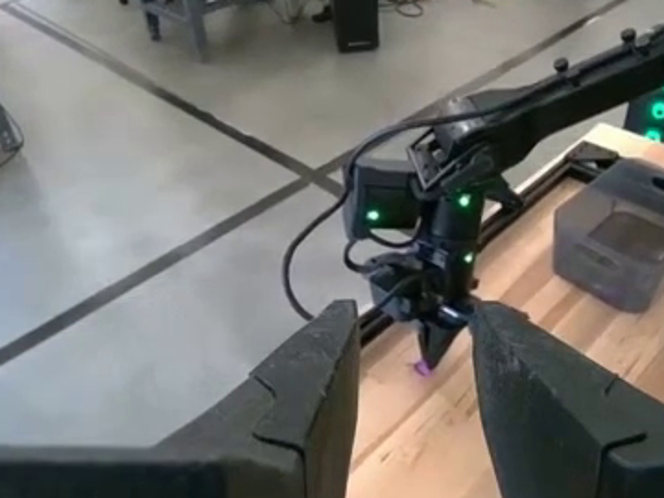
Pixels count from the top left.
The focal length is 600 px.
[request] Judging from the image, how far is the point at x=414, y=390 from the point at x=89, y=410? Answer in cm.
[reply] Roughly 135.7 cm.
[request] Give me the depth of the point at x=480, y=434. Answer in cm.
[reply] I'd say 57.2 cm.
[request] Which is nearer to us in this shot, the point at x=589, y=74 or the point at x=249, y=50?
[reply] The point at x=589, y=74, I think.
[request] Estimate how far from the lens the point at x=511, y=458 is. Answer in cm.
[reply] I'd say 8.5 cm.
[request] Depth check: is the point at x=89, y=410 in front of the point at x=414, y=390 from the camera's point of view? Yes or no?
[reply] No
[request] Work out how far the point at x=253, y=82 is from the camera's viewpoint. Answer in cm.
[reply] The depth is 331.6 cm.
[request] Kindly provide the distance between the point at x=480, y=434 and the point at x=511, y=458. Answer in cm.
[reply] Estimated: 52.2 cm.
